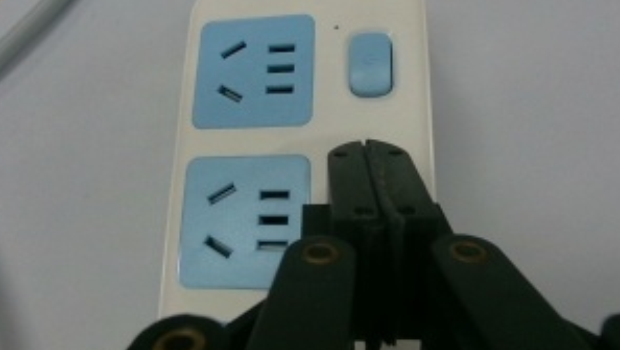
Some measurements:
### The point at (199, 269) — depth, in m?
0.12 meters from the camera.

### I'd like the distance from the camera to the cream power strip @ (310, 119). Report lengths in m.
Estimated at 0.12 meters.

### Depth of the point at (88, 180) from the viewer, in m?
I'd say 0.16 meters.

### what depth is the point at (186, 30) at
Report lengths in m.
0.17 meters.

